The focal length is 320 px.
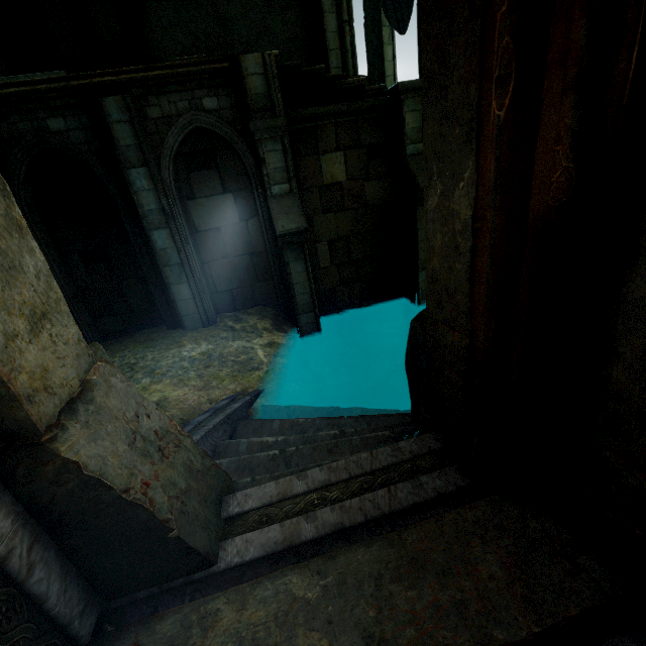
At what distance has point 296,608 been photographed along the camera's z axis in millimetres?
1620

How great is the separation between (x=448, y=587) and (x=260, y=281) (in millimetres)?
7976

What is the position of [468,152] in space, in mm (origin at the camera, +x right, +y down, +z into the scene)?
(682, -796, 1511)

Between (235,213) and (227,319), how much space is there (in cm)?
273

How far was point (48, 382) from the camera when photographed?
1.47 metres

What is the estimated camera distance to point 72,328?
173 cm

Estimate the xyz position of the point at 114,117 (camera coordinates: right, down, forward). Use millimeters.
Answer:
(-4061, -4002, 6293)

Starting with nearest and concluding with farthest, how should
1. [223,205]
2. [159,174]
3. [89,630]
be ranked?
1. [89,630]
2. [159,174]
3. [223,205]

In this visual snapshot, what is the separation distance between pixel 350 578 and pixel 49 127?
344 inches

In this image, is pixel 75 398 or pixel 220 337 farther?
pixel 220 337

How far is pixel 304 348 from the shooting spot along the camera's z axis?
810 cm

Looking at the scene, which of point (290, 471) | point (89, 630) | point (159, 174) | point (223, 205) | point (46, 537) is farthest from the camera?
point (223, 205)

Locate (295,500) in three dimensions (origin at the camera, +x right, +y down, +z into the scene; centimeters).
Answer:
(-19, 121, 221)

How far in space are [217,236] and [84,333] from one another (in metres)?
3.98

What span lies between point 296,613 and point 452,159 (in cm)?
240

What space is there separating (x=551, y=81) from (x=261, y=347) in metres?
7.19

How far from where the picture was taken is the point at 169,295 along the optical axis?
7840 millimetres

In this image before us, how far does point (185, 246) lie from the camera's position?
299 inches

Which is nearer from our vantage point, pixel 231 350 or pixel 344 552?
pixel 344 552

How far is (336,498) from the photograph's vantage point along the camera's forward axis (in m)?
2.18

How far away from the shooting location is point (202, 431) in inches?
173

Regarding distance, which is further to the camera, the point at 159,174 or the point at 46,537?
the point at 159,174

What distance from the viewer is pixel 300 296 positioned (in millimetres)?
7941
